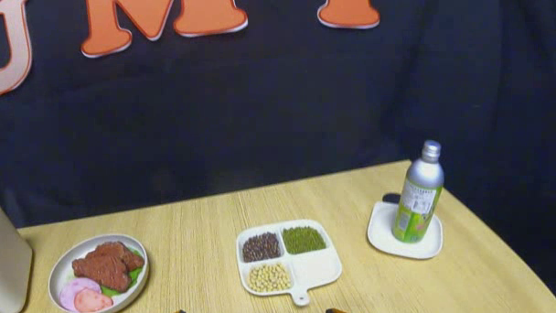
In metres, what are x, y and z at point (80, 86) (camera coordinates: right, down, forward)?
(-0.417, -0.190, 0.530)

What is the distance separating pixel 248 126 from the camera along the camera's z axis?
2.136 feet

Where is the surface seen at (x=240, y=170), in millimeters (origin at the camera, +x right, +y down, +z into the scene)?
(-87, 37, 699)

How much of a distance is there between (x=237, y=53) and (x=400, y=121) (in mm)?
428

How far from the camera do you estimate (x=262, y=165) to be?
2.302 feet

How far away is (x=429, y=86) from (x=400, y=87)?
0.091 m

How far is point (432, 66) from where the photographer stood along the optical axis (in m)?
0.646

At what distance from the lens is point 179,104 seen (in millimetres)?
600

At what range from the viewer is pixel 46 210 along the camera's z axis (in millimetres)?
655

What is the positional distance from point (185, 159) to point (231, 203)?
0.165 meters

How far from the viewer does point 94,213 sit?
26.90 inches

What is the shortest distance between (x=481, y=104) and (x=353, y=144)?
0.435 metres

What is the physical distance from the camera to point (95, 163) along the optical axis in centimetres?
62.2

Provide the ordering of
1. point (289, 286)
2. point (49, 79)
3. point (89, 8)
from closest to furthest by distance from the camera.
point (289, 286) → point (89, 8) → point (49, 79)

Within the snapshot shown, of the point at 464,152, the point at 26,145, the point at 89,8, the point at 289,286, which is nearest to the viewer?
the point at 289,286

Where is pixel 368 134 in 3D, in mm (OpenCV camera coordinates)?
(222, -64, 711)

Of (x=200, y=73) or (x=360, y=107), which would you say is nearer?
(x=200, y=73)

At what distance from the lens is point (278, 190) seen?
2.102 ft

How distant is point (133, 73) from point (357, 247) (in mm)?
568

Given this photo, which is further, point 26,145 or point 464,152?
point 464,152

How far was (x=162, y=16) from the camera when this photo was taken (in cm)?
49.9

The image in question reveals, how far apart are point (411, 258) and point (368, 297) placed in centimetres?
11.1
